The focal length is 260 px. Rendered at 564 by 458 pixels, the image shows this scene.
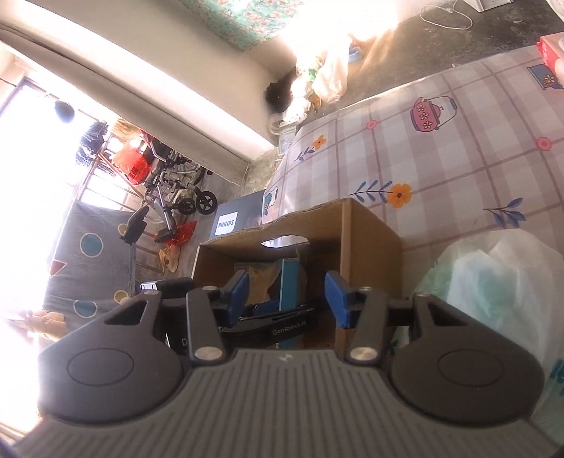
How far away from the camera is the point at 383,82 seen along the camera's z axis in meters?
1.11

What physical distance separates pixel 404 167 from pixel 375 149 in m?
0.07

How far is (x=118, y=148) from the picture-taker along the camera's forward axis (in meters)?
2.16

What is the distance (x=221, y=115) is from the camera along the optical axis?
4.566 ft

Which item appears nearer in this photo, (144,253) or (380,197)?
(380,197)

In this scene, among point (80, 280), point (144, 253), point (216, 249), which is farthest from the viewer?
point (144, 253)

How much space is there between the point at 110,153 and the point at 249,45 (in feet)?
5.32

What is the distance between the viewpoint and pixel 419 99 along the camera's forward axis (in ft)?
1.18

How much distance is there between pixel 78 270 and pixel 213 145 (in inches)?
63.41

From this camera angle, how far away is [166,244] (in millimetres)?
2097

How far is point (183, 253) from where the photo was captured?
6.554 feet

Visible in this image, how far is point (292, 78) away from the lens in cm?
152.5

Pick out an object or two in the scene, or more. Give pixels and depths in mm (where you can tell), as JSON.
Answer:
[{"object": "white-green plastic bag", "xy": [500, 281], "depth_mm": 123}, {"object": "cardboard box", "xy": [370, 247], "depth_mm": 238}, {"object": "wheelchair", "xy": [176, 190]}]

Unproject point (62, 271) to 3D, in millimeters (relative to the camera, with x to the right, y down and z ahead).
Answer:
(-1906, 468, 1610)

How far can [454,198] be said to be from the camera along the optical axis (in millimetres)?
273

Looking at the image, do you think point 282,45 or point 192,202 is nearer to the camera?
point 282,45

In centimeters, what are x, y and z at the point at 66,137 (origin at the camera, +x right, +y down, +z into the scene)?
(-205.8, -74.0, 174.6)

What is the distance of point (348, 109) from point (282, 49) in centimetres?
133.0
